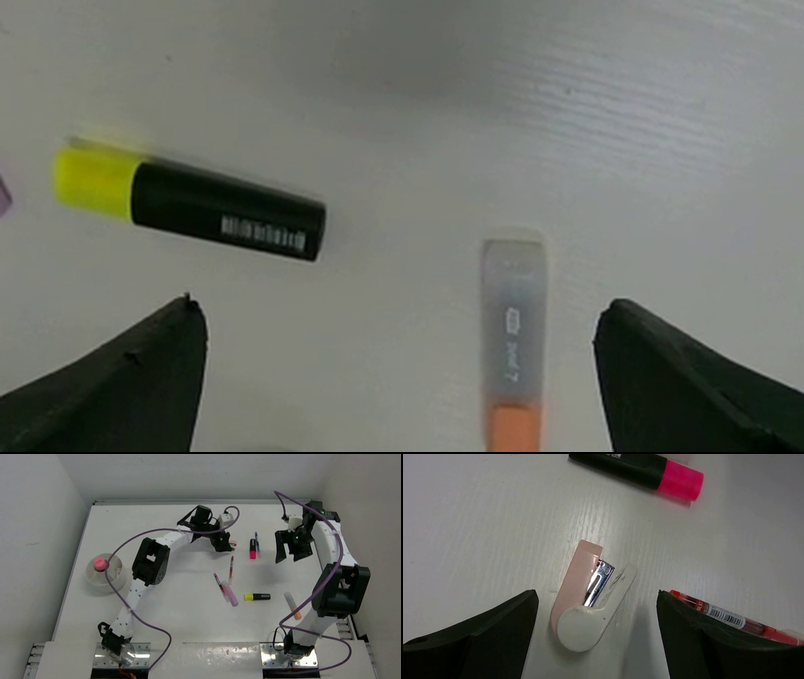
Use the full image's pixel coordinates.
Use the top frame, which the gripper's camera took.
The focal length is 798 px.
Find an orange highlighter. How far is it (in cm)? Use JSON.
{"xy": [514, 354], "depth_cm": 31.8}
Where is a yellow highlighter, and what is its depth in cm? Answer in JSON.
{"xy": [188, 202], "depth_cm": 30.3}
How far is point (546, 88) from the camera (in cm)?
26.5
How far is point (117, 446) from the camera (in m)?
0.10
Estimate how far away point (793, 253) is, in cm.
28.3
